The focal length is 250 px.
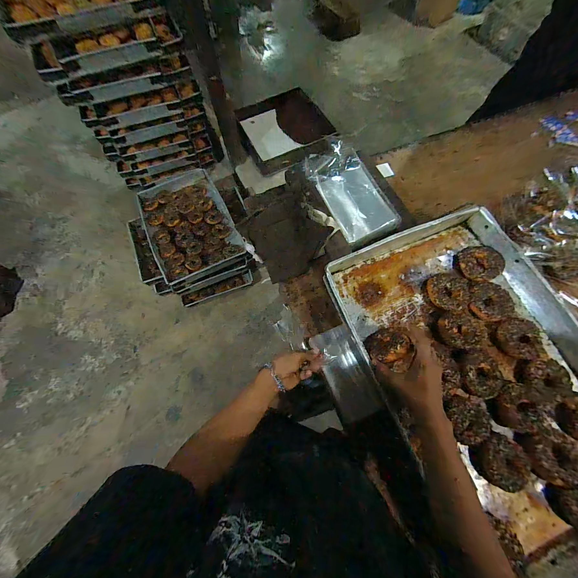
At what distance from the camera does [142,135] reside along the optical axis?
136.3cm

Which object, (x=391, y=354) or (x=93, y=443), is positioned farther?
(x=93, y=443)

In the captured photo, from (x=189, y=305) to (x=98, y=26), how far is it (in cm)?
131.2

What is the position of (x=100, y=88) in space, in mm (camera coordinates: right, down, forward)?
(-866, -921, 1142)

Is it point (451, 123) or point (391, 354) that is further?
point (451, 123)

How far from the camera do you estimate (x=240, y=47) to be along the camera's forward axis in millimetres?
2046

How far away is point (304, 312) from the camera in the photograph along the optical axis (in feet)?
1.951

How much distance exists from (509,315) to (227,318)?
125.4cm

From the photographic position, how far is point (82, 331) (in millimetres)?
1326

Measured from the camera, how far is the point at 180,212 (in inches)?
52.53

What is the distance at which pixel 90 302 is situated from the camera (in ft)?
4.510

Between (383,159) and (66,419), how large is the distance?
1.753m

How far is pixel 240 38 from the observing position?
6.531ft

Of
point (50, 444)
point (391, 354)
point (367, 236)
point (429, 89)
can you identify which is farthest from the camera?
point (429, 89)

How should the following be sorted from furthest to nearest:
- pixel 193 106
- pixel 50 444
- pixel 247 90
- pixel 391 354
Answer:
1. pixel 247 90
2. pixel 193 106
3. pixel 50 444
4. pixel 391 354

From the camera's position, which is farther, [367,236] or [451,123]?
[451,123]

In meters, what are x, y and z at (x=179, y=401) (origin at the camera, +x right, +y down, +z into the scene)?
(-0.573, 0.590, 1.303)

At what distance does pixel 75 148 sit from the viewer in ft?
6.799

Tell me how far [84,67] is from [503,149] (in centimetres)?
164.6

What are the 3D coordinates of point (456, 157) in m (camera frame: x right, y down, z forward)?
(0.502, -0.394, 0.743)

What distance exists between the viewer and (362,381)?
55.1cm

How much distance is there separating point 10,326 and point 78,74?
1273 millimetres

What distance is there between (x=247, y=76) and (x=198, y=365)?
7.782 feet
